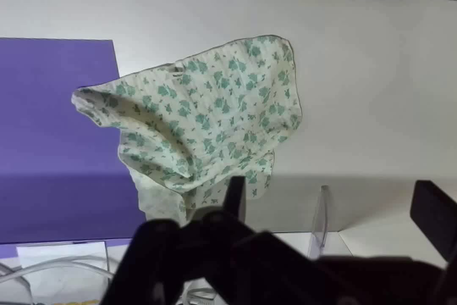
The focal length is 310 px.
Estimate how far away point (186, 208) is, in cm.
50.2
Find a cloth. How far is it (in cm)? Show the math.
Pixel: (220, 102)
Edge pixels: (120, 159), (300, 103)
Size in pixels = √((300 - 120)² + (159 - 103)²) = 189 px
Physical size ≈ 27.8 cm
Depth = focal length · physical size / size in pixels = 310 · 27.8 / 189 = 45.6 cm
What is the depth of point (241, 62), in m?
0.434
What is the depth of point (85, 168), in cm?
46.0
